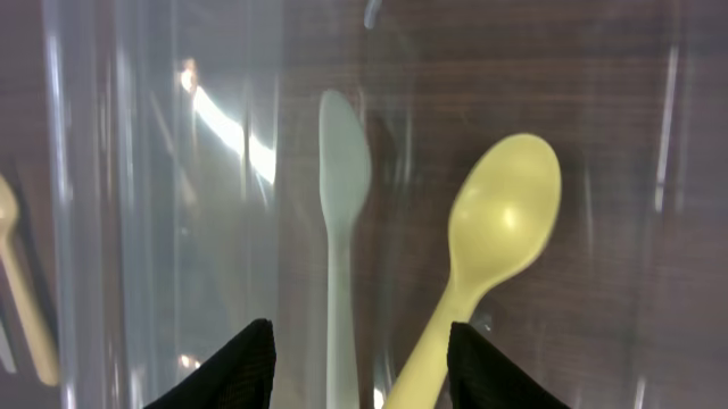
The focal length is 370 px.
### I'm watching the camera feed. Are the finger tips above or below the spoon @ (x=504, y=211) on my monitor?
below

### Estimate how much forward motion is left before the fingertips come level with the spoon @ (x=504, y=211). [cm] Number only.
4.2

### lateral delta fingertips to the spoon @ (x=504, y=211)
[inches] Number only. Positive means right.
1.9

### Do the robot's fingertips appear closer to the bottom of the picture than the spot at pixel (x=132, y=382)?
no

